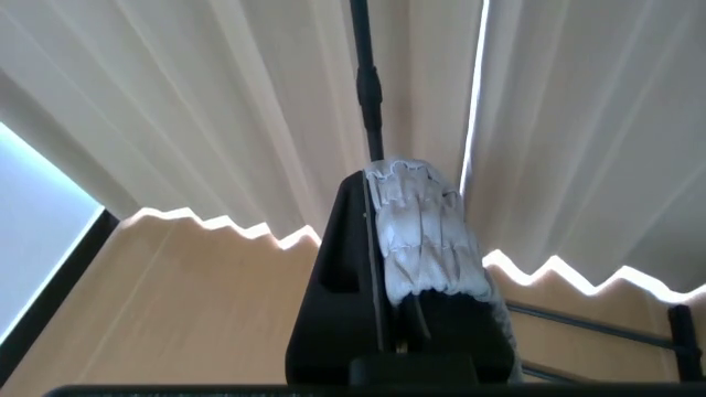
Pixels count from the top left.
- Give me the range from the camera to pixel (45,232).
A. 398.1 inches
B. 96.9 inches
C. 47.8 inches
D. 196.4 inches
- C. 47.8 inches
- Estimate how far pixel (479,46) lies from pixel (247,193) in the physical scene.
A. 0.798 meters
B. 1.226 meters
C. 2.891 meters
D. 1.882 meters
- A. 0.798 meters
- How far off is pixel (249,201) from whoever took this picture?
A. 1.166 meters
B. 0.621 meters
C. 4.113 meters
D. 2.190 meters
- A. 1.166 meters
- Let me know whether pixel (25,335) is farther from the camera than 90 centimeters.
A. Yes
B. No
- A. Yes
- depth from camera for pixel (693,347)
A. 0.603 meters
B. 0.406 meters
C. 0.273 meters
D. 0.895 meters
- D. 0.895 meters
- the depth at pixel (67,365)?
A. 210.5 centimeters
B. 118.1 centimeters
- B. 118.1 centimeters
